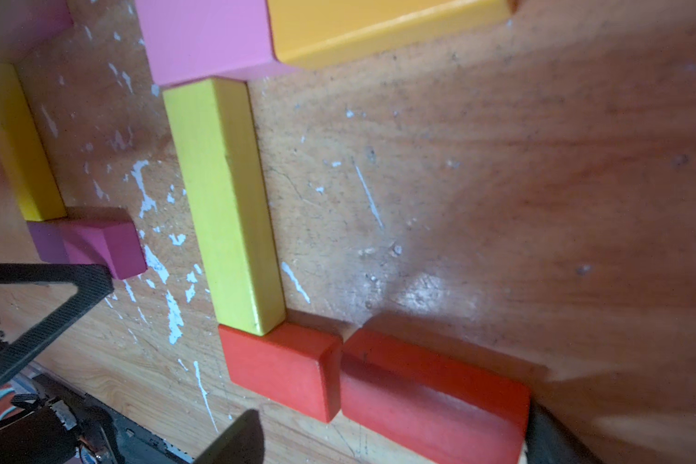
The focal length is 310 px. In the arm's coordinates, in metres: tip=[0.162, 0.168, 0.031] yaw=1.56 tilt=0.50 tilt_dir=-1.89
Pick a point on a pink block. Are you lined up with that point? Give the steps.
Pink block: pixel (204, 21)
Going straight down, the gripper lands at: (406, 412)
Gap right in the picture ≈ -0.071 m
Gap up in the picture ≈ 0.110 m
Picture right, in the arm's axes = (cos(yaw), sin(yaw)) = (cos(1.56), sin(1.56)) = (0.011, 1.000)
Picture up, in the arm's axes = (-sin(yaw), cos(yaw)) = (-1.000, 0.011)
Move = gap right × picture right + gap up × picture up = -0.071 × (0.011, 1.000) + 0.110 × (-1.000, 0.011) = (-0.111, -0.070) m
New position = tip + move = (0.162, 0.168) + (-0.111, -0.070) = (0.051, 0.098) m
Length of the move = √((-0.111)² + (-0.070)²) = 0.131 m
Lined up (within 0.02 m)? 0.131 ≥ 0.02, so no
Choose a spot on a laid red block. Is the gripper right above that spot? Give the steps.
Laid red block: pixel (454, 411)
Going straight down, the gripper lands at: (406, 412)
Gap right in the picture ≈ 0.015 m
Gap up in the picture ≈ 0.006 m
Picture right, in the arm's axes = (cos(yaw), sin(yaw)) = (cos(1.56), sin(1.56)) = (0.011, 1.000)
Picture up, in the arm's axes = (-sin(yaw), cos(yaw)) = (-1.000, 0.011)
Move = gap right × picture right + gap up × picture up = 0.015 × (0.011, 1.000) + 0.006 × (-1.000, 0.011) = (-0.006, 0.015) m
New position = tip + move = (0.162, 0.168) + (-0.006, 0.015) = (0.156, 0.183) m
Length of the move = √((-0.006)² + 0.015²) = 0.016 m
Lined up (within 0.02 m)? 0.016 < 0.02, so yes
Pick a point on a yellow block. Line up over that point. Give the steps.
Yellow block: pixel (207, 106)
Going straight down, the gripper lands at: (406, 412)
Gap right in the picture ≈ -0.079 m
Gap up in the picture ≈ 0.088 m
Picture right, in the arm's axes = (cos(yaw), sin(yaw)) = (cos(1.56), sin(1.56)) = (0.011, 1.000)
Picture up, in the arm's axes = (-sin(yaw), cos(yaw)) = (-1.000, 0.011)
Move = gap right × picture right + gap up × picture up = -0.079 × (0.011, 1.000) + 0.088 × (-1.000, 0.011) = (-0.089, -0.078) m
New position = tip + move = (0.162, 0.168) + (-0.089, -0.078) = (0.073, 0.090) m
Length of the move = √((-0.089)² + (-0.078)²) = 0.118 m
Lined up before moving (within 0.02 m)? 0.118 ≥ 0.02, so no
